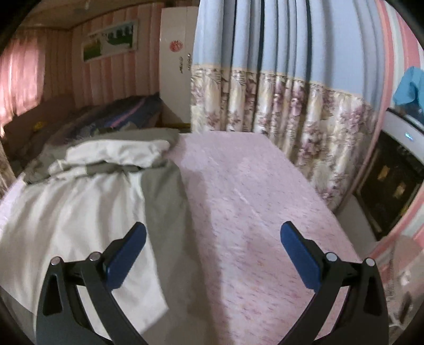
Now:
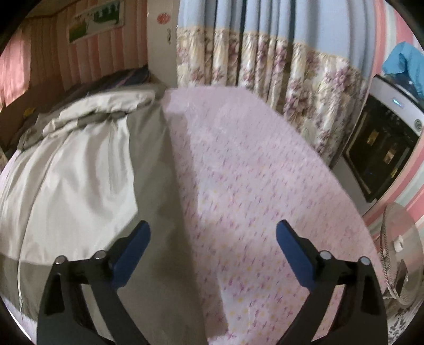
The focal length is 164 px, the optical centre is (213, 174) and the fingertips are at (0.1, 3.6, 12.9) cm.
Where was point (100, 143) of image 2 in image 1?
[112, 205]
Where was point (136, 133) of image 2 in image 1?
[152, 198]
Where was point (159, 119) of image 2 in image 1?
[177, 188]
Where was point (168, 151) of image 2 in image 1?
[189, 226]
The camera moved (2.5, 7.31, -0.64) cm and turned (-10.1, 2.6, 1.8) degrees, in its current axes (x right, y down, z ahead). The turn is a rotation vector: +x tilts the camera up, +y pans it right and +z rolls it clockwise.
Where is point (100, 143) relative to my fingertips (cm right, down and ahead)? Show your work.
Match in image 1: (112, 205)
Lens distortion: too large to triangulate
Estimated depth ≈ 24.9 cm
Right of the camera ≈ -21.1 cm
Down from the camera ≈ -5.7 cm
From the fingertips = (right, down, depth) - fingertips = (-21.1, -5.7, 24.9) - (0.1, 3.6, 12.9) = (-21.2, -9.3, 12.0) cm
Between the fingers? no
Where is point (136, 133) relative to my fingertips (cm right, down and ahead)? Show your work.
Match in image 1: (152, 198)
Lens distortion: too large to triangulate
Estimated depth ≈ 25.5 cm
Right of the camera ≈ -13.2 cm
Down from the camera ≈ -7.1 cm
From the fingertips = (right, down, depth) - fingertips = (-13.2, -7.1, 25.5) - (0.1, 3.6, 12.9) = (-13.3, -10.7, 12.6) cm
Between the fingers? no
